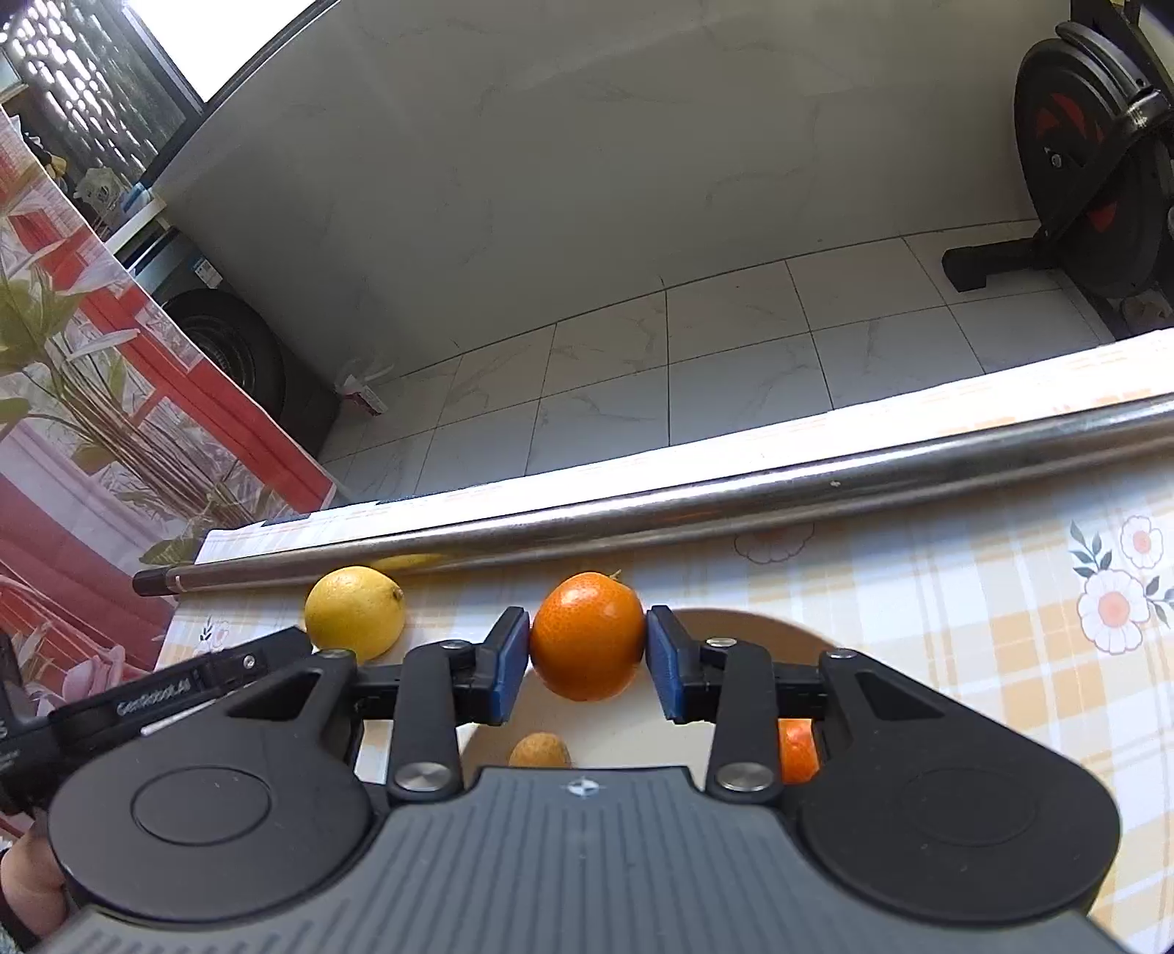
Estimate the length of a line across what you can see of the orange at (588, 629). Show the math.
True size ~ 3.3 cm
Opposite edges: (588, 572), (588, 702)
Apparent size = 702 - 572 = 130 px
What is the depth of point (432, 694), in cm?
7.7
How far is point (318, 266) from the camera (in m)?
1.251
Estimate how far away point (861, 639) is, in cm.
19.4
